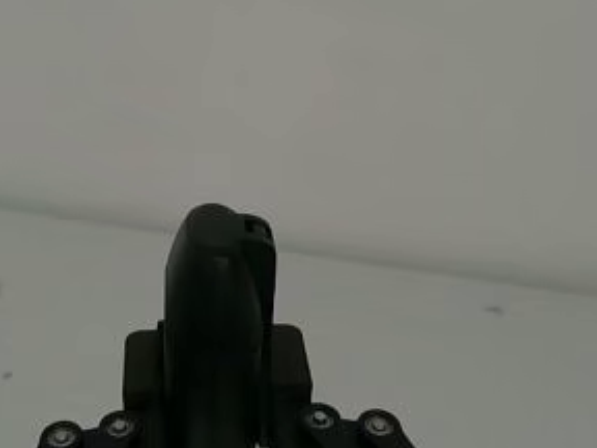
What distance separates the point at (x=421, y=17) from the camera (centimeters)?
52.1 centimeters.

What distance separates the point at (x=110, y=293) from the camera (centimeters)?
52.2 centimeters.

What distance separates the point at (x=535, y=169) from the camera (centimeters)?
56.8 centimeters.

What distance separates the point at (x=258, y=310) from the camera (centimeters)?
15.8 centimeters.

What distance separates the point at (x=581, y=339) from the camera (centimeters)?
55.1 centimeters.

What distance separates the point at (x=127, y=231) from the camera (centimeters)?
57.9 centimeters.

